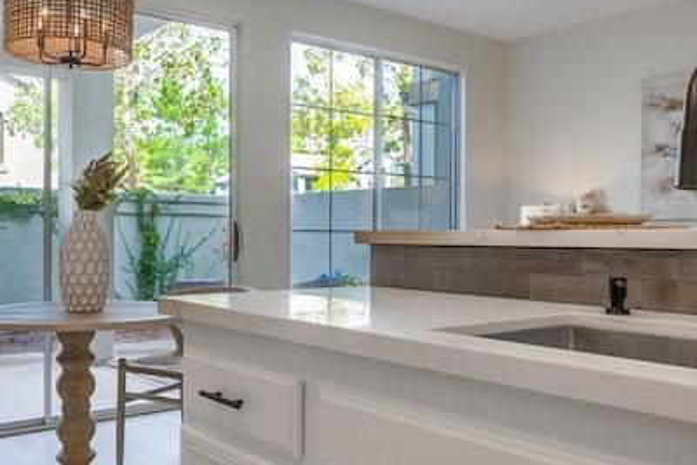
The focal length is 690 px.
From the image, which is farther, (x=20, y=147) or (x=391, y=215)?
(x=391, y=215)

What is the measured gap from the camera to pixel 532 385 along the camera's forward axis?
2.45ft

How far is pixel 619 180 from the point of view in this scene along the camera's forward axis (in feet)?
17.4

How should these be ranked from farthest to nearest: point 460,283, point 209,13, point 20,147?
point 209,13 > point 20,147 > point 460,283

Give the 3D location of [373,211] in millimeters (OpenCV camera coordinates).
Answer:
(180, -154, 5163)

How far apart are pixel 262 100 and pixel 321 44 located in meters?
0.74

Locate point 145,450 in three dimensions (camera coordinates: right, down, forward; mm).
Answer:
(-928, 995, 3090)

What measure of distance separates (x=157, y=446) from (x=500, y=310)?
7.66 ft

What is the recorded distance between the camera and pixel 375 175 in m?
5.17

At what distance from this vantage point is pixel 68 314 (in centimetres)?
237

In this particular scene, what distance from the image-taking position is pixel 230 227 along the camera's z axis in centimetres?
421

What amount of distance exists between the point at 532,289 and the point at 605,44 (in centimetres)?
447

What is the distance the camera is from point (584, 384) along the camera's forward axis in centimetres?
71

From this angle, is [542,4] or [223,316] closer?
[223,316]

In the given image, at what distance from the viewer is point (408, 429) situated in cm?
88

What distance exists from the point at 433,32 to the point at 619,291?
447 cm

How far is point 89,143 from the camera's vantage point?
3.71 m

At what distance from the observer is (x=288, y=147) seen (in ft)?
14.7

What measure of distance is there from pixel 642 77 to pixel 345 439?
16.2 feet

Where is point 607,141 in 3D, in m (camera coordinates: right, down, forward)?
(1.94, -0.68, 5.41)

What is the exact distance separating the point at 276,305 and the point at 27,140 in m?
2.76

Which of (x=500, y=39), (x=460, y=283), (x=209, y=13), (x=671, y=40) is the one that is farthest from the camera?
(x=500, y=39)

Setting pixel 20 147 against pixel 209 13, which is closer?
pixel 20 147
